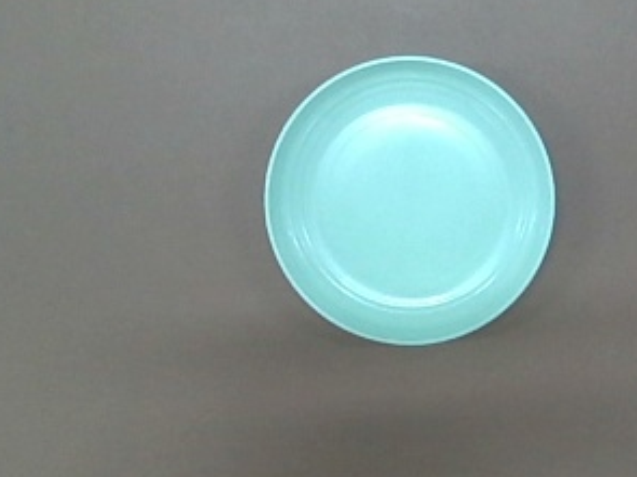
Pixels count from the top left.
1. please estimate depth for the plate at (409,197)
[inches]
Close to 23.2 inches.
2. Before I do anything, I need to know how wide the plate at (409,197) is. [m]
About 0.196 meters.
